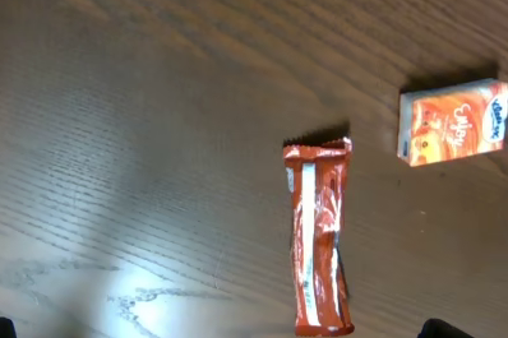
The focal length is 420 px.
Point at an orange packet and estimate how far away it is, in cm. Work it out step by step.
Location: (451, 117)
Endpoints: (400, 131), (507, 113)
Apparent size = √((507 - 400)² + (131 - 113)²) = 109 px
Physical size ≈ 7.5 cm
Depth = focal length · physical size / apparent size = 420 · 7.5 / 109 = 28.9 cm
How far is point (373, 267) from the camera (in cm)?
37.2
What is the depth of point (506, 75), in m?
0.323
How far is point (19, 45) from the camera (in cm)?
28.1
